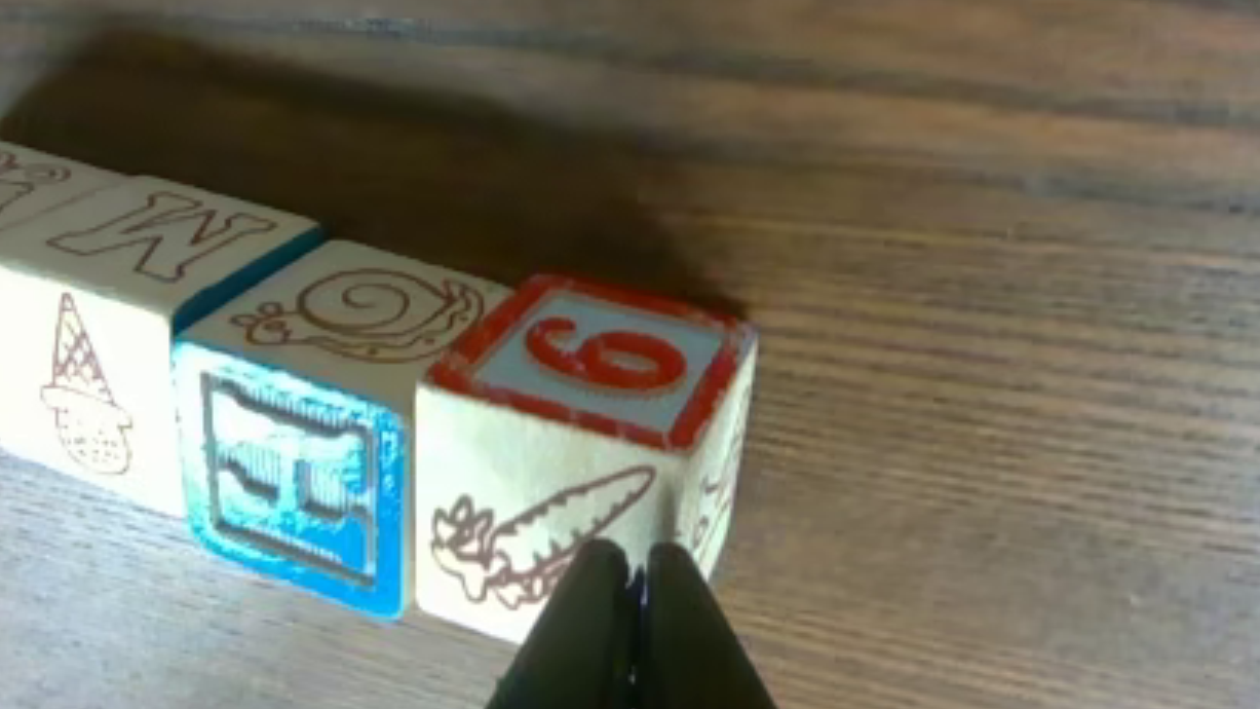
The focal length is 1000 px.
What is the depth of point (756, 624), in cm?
13.5
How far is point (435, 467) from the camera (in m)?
0.101
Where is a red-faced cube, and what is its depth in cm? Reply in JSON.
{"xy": [580, 414], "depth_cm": 9.7}
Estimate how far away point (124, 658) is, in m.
0.188
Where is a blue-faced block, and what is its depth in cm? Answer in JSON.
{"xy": [300, 368], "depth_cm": 10.7}
